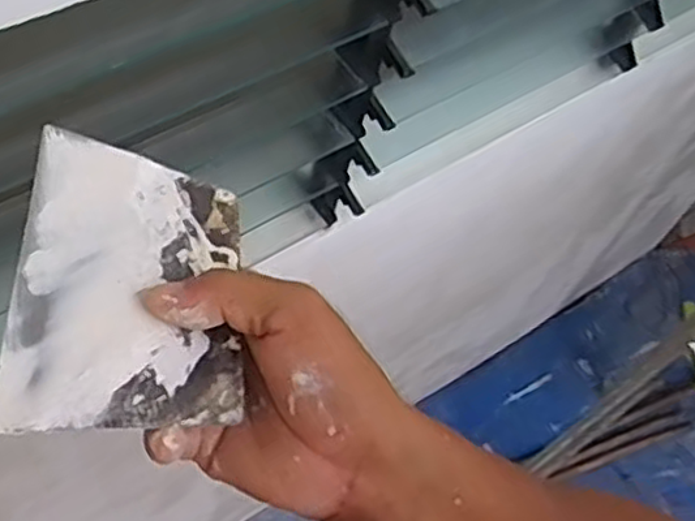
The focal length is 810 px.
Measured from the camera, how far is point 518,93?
1.770 metres

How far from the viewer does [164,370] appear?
30.9 cm

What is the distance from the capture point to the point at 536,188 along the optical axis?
7.571ft

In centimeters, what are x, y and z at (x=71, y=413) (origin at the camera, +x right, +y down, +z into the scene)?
(-9.8, 5.4, 28.1)

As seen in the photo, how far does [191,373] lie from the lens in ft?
1.037

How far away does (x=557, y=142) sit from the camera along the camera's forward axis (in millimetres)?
2171

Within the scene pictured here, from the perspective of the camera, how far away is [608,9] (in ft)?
4.733

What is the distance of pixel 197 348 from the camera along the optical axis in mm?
323

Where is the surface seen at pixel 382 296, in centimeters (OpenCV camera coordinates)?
(9.5, 10.4, 256.9)

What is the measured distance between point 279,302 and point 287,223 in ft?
2.877

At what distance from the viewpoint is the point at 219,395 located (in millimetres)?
315

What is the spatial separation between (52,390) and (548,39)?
1.455 m

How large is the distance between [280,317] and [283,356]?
1.5 cm

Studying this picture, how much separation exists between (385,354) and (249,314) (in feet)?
8.182

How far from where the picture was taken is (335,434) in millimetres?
314

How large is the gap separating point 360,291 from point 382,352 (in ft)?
1.028

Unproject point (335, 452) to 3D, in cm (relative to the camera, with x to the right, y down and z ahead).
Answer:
(-0.6, 7.1, 31.7)

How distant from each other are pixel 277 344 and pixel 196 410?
0.039 meters
